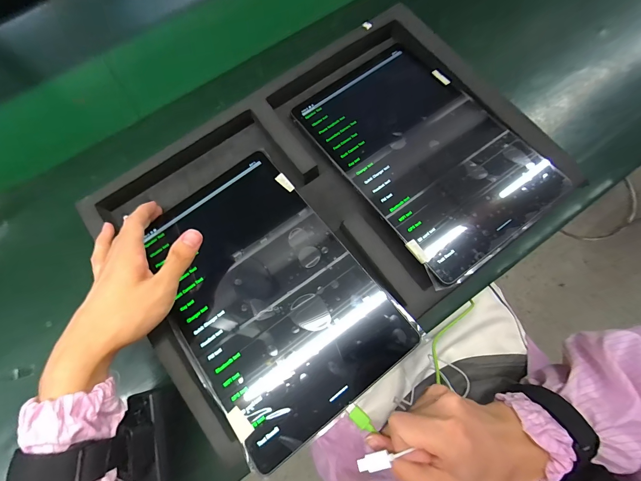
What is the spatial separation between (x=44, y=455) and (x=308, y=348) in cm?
17.9

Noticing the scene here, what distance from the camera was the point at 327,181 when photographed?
324mm

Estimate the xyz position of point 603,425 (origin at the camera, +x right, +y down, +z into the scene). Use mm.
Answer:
(224, 147, 235)

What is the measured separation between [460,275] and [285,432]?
7.84 inches

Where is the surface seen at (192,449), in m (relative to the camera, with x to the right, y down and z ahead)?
(-0.123, 0.201, 0.285)

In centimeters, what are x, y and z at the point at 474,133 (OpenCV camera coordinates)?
(15.9, -11.0, 30.6)

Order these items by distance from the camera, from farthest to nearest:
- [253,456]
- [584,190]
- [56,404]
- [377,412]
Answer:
[377,412] → [584,190] → [253,456] → [56,404]

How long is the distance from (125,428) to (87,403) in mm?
36

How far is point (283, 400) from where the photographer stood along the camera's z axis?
0.243m

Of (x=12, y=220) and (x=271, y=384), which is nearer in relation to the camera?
(x=271, y=384)

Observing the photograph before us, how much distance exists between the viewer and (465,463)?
0.195 m

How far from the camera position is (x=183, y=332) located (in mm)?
268

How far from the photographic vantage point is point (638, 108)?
0.335 metres

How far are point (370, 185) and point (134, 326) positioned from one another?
0.788 ft

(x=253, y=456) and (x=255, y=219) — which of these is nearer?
(x=253, y=456)

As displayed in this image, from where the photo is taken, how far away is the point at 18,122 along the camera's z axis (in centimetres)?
38.0

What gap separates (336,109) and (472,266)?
22.0cm

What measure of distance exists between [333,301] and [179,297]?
0.476 ft

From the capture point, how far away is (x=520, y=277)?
0.979 meters

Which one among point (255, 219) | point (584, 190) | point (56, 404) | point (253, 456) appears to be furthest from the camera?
point (255, 219)

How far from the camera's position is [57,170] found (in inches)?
13.38

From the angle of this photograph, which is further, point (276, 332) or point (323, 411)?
point (276, 332)

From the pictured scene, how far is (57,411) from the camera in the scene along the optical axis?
0.185 metres
